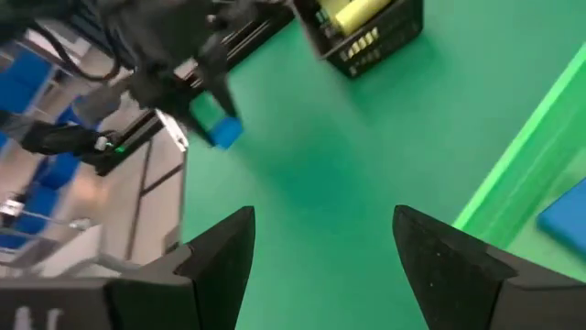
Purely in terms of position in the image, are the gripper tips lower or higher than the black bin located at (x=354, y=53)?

lower

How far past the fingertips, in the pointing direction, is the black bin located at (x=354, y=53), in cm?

20.2 centimetres

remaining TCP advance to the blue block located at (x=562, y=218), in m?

0.040 metres

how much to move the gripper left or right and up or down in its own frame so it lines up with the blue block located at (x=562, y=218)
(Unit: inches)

right: 5.2 inches / down: 1.0 inches

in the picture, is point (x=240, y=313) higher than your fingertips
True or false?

false

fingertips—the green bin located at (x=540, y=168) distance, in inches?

5.1 inches

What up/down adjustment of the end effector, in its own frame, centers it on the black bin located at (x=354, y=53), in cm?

up: 5.7 centimetres

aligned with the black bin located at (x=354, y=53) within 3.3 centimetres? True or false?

false

